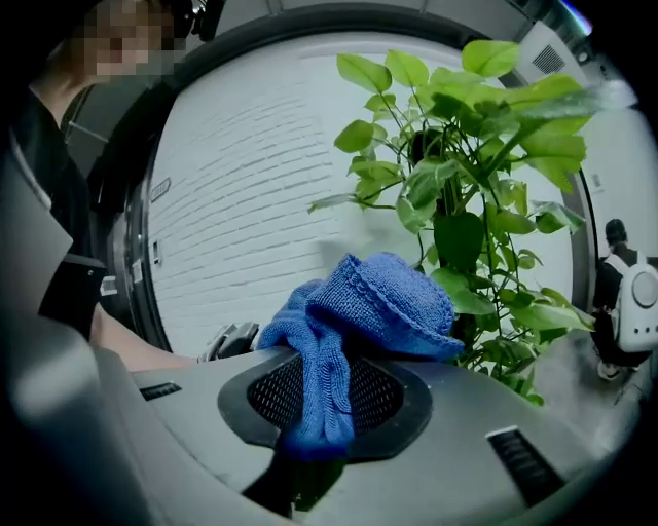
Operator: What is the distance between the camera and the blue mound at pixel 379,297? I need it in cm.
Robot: Its depth is about 7.3 centimetres.
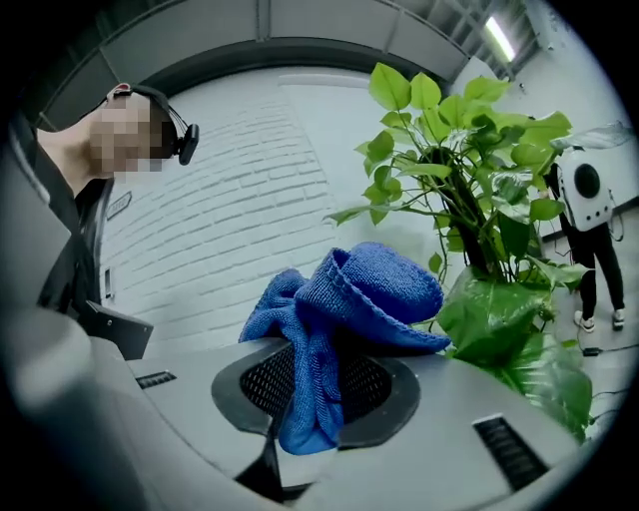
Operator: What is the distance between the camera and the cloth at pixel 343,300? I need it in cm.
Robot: Its depth is about 7.6 centimetres.
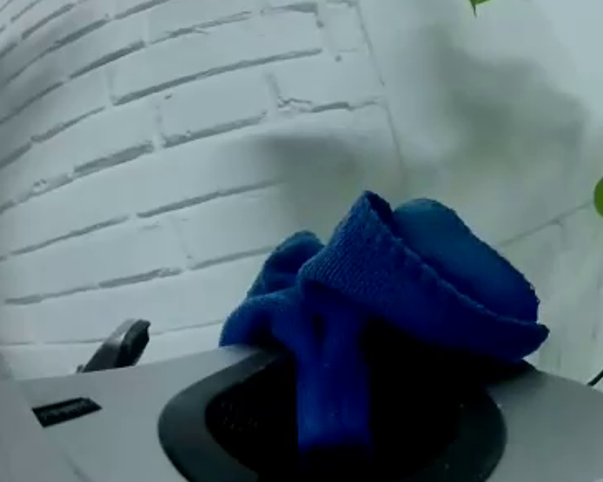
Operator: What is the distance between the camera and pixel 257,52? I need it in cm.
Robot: Its depth is about 22.9 centimetres.
